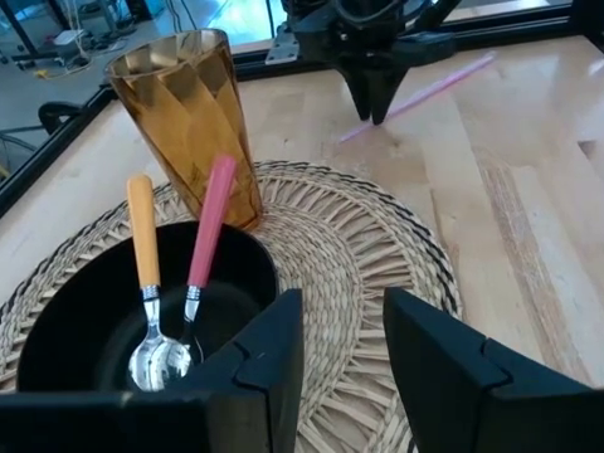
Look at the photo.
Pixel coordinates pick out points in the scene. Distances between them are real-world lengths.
How far off is pixel (x=432, y=332) from pixel (x=212, y=162)? Tell me briefly.
=> ~26.1 cm
How far apart are pixel (x=342, y=232) and the black bowl near (x=136, y=329) in real space, point to point? Tell me briefly.
=> 18.1 cm or so.
Relative to the camera, is the black bowl near (x=136, y=329) nearer than pixel (x=342, y=232)?
=> Yes
Depth estimate for pixel (x=432, y=332), please. Tell me briefly.
=> Maybe 7.7 cm.
Estimate how far pixel (x=556, y=350) lies from pixel (x=430, y=288) in the physical scene. Tell me briefly.
=> Looks like 8.4 cm.
